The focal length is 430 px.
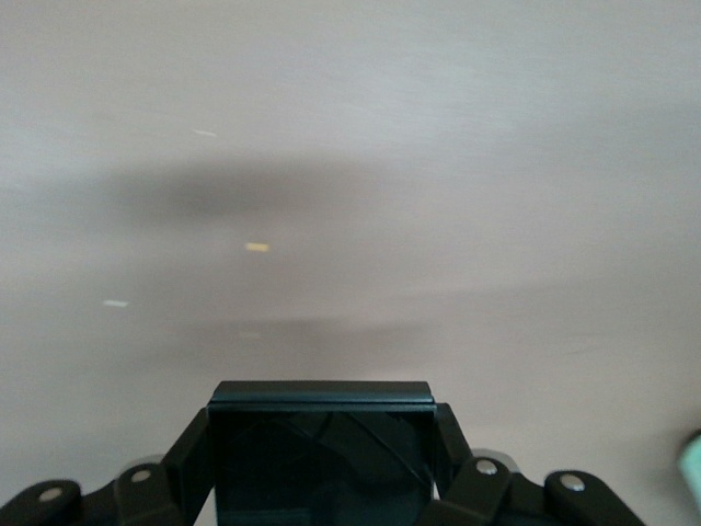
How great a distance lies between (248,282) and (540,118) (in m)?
0.172

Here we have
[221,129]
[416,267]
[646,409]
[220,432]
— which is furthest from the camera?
[646,409]

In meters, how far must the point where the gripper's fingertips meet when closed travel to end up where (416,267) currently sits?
0.098

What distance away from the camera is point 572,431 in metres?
0.259

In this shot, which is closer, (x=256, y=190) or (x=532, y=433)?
(x=256, y=190)

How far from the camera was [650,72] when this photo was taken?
206mm

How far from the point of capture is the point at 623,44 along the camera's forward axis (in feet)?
0.665

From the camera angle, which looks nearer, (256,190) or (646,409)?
(256,190)

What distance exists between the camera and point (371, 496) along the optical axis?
134 mm

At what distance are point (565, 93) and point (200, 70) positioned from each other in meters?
0.177

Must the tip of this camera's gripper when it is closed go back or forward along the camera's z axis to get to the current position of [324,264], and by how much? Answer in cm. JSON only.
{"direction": "forward", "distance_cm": 6.2}

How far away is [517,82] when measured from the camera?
0.674 feet

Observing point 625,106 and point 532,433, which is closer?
point 625,106

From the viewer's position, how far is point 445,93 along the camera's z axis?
20.6 centimetres

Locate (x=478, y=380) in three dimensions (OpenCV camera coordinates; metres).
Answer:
(0.073, 0.068, 0.248)

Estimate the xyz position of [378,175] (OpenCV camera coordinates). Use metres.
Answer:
(0.013, -0.045, 0.215)

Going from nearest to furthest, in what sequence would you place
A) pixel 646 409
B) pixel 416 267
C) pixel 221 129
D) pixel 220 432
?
pixel 220 432 < pixel 221 129 < pixel 416 267 < pixel 646 409

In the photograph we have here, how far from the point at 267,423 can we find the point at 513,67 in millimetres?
192

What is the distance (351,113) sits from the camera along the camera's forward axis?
206 mm

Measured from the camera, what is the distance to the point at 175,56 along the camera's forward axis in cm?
19.7

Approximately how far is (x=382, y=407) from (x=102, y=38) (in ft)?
0.668

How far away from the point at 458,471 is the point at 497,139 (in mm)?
161

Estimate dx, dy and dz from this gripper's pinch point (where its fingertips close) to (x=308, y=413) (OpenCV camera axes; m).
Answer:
(-0.003, -0.013, -0.032)

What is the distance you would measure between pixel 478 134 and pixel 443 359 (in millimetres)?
125

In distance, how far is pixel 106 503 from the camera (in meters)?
0.103

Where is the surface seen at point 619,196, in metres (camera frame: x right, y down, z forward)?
(0.141, -0.036, 0.222)

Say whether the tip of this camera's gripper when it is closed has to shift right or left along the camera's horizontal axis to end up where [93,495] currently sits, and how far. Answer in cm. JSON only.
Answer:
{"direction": "left", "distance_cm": 5.6}
